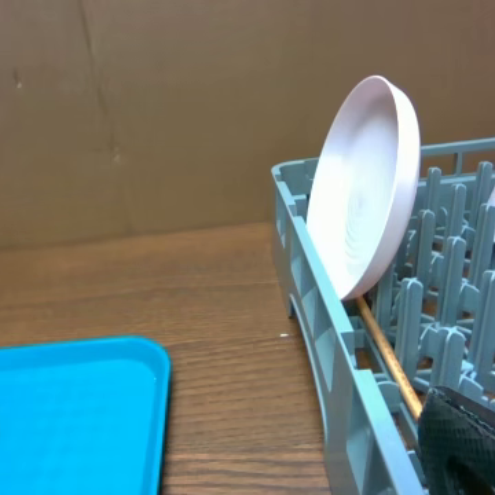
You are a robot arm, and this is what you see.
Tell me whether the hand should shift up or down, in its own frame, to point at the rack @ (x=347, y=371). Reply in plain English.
In the tool frame, pointing straight at the rack @ (x=347, y=371) requires the gripper to move down.

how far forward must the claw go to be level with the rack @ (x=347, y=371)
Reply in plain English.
The gripper's remaining advance to be level with the rack @ (x=347, y=371) is 10.3cm.

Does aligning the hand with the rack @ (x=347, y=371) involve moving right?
Yes

